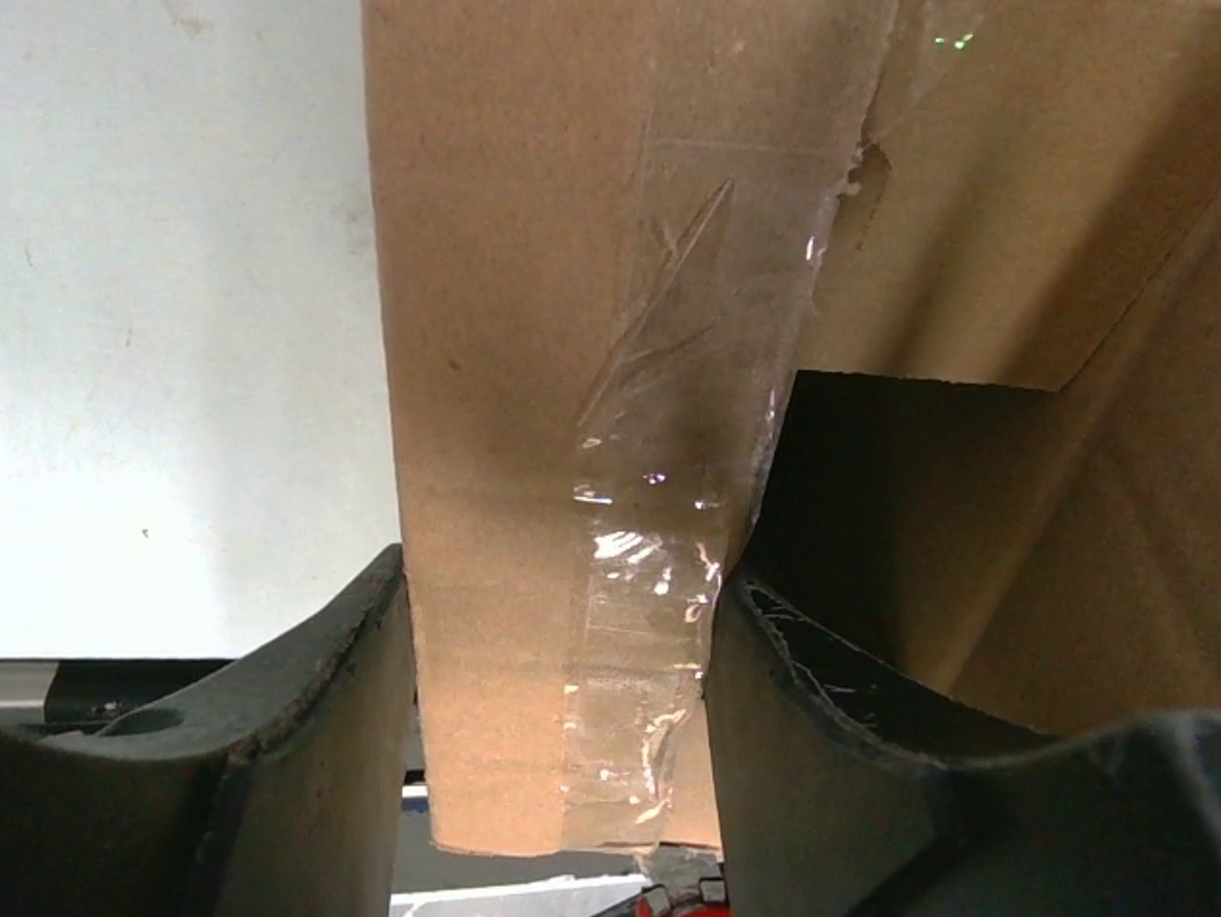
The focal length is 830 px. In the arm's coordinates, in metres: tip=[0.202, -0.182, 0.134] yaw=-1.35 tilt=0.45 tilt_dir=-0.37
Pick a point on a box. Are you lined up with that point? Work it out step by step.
Box: at (565, 130)
Where the gripper would land: (566, 562)
Offset right in the image ~ -0.007 m
Offset up in the image ~ 0.077 m
Image right, in the arm's axes = (cos(yaw), sin(yaw)) = (cos(-1.35), sin(-1.35)) = (0.219, -0.976)
Image up, in the arm's axes = (-sin(yaw), cos(yaw)) = (0.976, 0.219)
Move = offset right * image right + offset up * image up = -0.007 * (0.219, -0.976) + 0.077 * (0.976, 0.219) = (0.074, 0.024) m
Goal = tip + move = (0.202, -0.182) + (0.074, 0.024) = (0.276, -0.158) m
Distance to move = sqrt(0.074**2 + 0.024**2) = 0.078 m
Lined up (within 0.02 m)? 0.078 >= 0.02, so no
